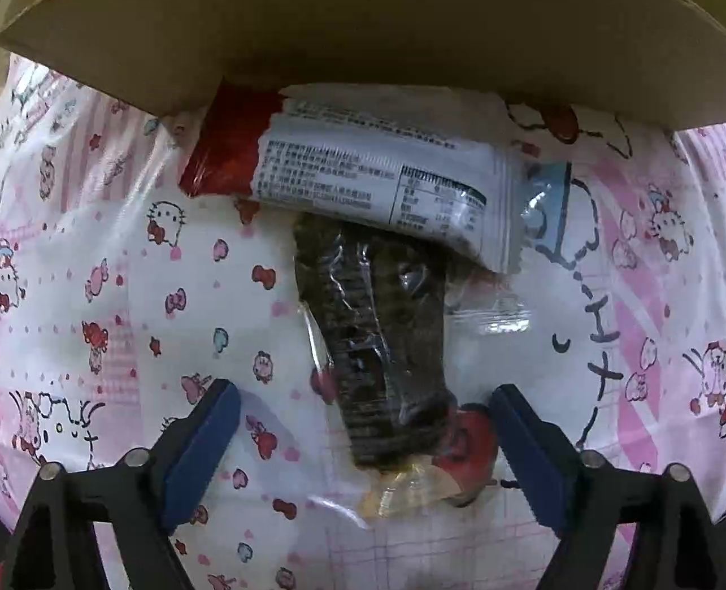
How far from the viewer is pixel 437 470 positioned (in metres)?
0.10

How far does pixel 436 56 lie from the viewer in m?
0.09

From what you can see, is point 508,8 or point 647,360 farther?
point 647,360

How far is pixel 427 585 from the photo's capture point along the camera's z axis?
95 millimetres

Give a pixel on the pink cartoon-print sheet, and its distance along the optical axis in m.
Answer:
(107, 269), 0.112 m

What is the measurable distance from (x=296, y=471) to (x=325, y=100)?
131 mm

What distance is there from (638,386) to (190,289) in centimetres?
17.7

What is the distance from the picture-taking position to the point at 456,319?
0.11m

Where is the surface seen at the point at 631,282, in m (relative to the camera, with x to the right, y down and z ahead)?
(0.109, -0.005, 0.111)

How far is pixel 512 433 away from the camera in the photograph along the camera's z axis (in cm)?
8.9

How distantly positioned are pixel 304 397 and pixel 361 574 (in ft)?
0.23

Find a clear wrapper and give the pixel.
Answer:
[378,348]

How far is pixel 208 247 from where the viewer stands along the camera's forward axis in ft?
0.38

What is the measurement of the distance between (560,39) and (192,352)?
155 mm

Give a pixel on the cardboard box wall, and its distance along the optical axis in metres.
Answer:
(361,32), 0.077 metres

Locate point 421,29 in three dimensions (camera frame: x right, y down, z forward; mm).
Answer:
(16, -73, 74)

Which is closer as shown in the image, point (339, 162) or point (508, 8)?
point (508, 8)

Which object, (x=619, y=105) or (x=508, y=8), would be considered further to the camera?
(x=619, y=105)

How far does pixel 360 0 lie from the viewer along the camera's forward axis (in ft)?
0.20

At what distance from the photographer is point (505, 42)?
0.253ft
